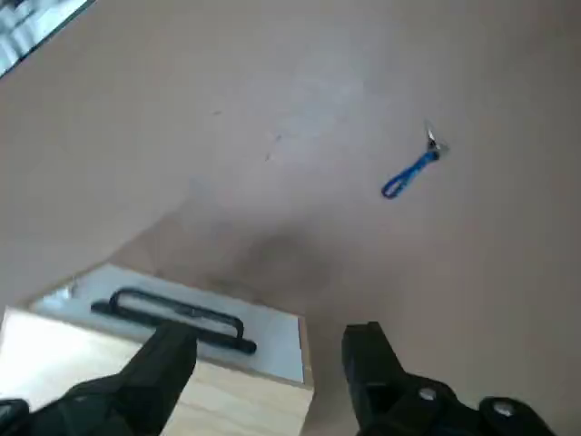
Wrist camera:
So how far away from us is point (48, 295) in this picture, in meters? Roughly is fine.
~0.41 m
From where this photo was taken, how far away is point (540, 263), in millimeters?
~588 mm
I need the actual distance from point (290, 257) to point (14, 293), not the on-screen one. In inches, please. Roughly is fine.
~18 in
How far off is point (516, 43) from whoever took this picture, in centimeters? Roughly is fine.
~53 cm
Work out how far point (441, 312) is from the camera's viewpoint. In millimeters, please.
~599 mm
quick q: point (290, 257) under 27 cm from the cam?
No
